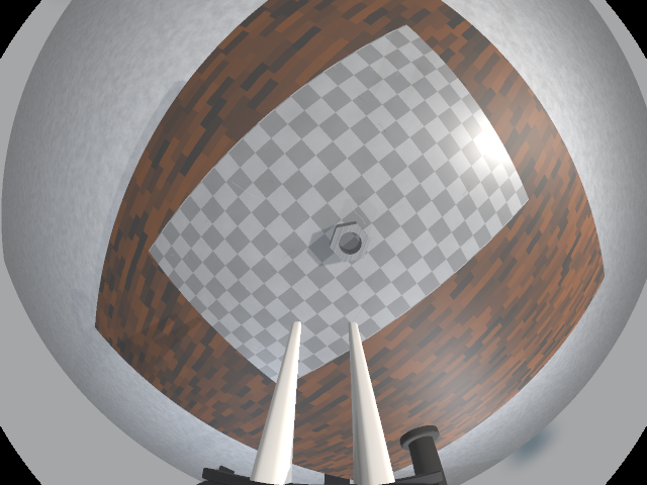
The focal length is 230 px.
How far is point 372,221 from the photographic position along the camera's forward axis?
0.26m

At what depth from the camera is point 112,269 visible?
0.947 feet

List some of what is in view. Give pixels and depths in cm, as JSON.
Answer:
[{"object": "nut", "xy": [355, 251], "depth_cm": 25.3}]

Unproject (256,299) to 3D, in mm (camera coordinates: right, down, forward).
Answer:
(-87, 74, 286)

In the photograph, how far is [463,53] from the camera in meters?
0.20

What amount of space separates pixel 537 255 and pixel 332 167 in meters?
0.35

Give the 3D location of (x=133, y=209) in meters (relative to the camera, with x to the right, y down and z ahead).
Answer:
(-0.284, -0.049, 0.263)

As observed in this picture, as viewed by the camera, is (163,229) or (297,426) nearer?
(163,229)

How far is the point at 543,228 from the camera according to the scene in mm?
249

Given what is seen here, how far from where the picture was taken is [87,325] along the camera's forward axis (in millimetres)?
1149

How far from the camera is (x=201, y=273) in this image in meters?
0.28

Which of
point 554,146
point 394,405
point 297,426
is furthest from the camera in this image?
point 297,426

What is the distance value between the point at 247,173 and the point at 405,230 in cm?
19.6

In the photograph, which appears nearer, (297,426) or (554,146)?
(554,146)

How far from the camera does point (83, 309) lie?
1109 millimetres

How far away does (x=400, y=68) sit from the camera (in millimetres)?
213

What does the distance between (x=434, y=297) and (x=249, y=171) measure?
0.924 feet

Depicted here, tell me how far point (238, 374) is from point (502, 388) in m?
0.55
